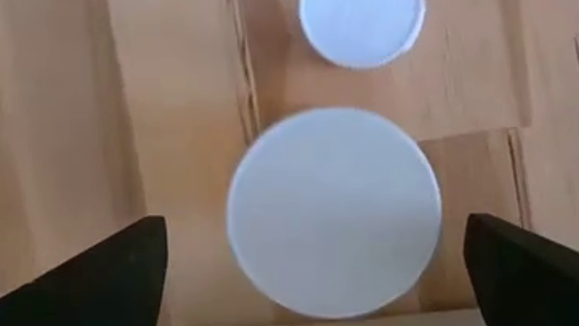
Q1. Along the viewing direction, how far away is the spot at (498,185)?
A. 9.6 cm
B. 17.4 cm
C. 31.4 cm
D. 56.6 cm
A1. B

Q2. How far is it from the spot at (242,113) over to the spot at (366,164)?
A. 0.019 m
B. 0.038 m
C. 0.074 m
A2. C

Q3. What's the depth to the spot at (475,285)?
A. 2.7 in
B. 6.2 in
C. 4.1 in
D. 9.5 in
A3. C

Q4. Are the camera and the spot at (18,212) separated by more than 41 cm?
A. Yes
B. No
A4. B

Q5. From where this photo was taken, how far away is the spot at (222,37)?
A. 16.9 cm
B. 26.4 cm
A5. A

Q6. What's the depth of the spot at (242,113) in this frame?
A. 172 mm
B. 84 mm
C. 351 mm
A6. A

